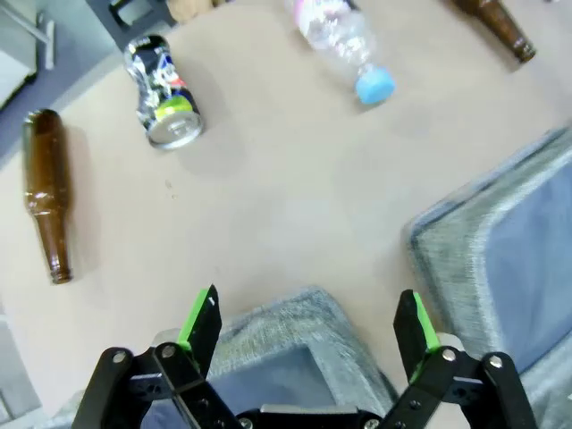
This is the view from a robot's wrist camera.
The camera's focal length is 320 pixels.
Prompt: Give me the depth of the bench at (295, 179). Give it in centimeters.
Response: approximately 28.0 cm

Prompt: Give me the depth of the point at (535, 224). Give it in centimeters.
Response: approximately 24.6 cm

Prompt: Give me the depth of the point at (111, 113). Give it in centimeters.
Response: approximately 31.4 cm

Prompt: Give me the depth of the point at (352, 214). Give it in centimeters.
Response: approximately 27.1 cm

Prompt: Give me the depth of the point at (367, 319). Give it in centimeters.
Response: approximately 26.2 cm

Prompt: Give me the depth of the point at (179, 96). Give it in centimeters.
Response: approximately 25.5 cm

